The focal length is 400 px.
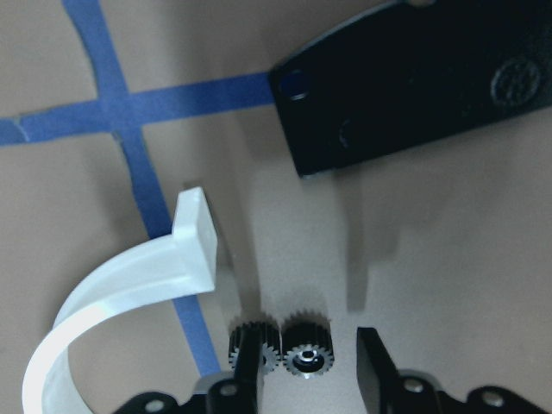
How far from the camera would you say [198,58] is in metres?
0.116

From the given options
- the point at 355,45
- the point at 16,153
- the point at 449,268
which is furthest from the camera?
the point at 449,268

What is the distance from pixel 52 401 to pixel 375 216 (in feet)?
0.488

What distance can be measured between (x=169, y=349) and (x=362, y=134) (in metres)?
0.123

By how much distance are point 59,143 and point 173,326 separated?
0.085 metres

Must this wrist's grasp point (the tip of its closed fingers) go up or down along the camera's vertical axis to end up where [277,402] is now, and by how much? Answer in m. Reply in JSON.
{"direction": "down", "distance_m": 0.036}

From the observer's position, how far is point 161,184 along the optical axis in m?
0.135

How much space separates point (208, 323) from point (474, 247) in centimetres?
11.0

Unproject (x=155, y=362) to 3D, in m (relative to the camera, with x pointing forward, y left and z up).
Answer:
(0.177, 0.054, -0.068)

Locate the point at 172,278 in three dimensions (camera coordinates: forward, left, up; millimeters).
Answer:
(125, 33, -22)

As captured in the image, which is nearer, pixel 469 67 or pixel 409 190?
pixel 469 67

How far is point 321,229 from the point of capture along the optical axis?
14.7 cm

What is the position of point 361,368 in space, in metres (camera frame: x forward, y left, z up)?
(0.147, -0.031, -0.059)

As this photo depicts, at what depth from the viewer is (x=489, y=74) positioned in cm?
11.2

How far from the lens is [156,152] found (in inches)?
5.11

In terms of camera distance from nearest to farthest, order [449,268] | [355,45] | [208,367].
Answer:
1. [355,45]
2. [449,268]
3. [208,367]

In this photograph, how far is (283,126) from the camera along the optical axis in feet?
0.383

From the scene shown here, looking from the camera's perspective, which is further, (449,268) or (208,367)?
(208,367)

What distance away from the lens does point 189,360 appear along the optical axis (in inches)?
6.97

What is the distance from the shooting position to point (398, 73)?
0.111 m

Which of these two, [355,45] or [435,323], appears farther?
[435,323]

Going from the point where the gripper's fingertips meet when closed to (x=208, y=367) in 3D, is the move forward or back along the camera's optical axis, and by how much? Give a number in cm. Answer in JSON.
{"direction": "forward", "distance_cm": 1.9}

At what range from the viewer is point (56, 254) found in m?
0.147

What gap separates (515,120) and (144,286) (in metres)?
0.130

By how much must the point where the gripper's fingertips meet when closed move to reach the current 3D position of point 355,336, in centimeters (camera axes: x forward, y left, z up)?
(1.3, -2.1, 0.2)

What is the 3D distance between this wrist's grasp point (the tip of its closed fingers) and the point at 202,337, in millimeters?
46

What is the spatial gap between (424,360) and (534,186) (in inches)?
3.58
